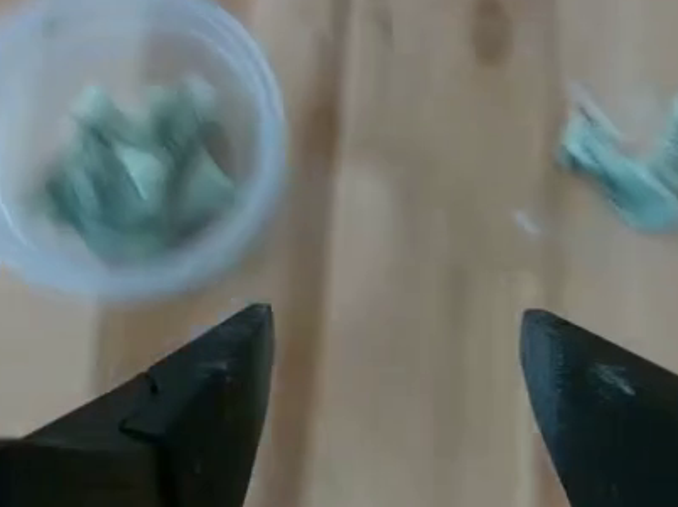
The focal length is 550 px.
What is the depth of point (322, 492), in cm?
20.5
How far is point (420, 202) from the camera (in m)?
0.23
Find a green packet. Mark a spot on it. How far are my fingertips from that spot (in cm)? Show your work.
Where the fingertips would meet: pixel (407, 337), depth ≈ 11.0 cm
Green packet: pixel (137, 187), depth ≈ 20.4 cm
Forward = object depth - fingertip depth = 20.4 - 11.0 = 9.4 cm
Right of the fingertips ≈ -9.2 cm
Down from the fingertips ≈ -3.9 cm
Distance = √(forward² + right² + down²) = √(9.4² + (-9.2)² + (-3.9)²) = 13.7 cm
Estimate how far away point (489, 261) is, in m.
0.23
